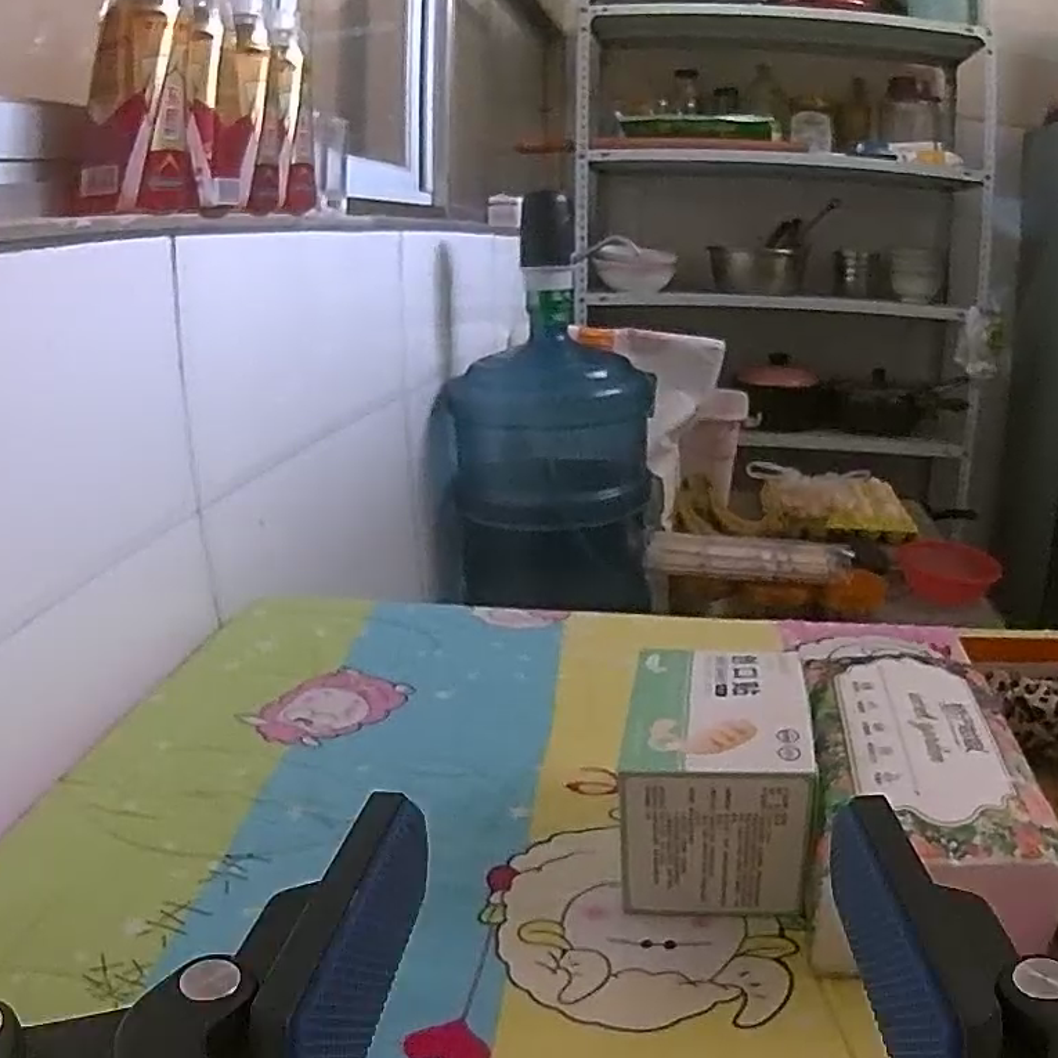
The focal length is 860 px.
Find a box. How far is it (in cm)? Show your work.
Position in the image: (717, 743)
Opposite edges: (620, 780), (816, 783)
Apparent span = sqrt((816 - 620)^2 + (783 - 780)^2) = 196 px
Actual span: about 6.3 cm
Distance = focal length * actual span / apparent span = 860 * 6.3 / 196 = 27.6 cm
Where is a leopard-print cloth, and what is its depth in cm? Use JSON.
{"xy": [1054, 712], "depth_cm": 35.1}
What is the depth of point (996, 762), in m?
0.28
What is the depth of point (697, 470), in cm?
152.0
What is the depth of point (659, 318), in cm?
215.1
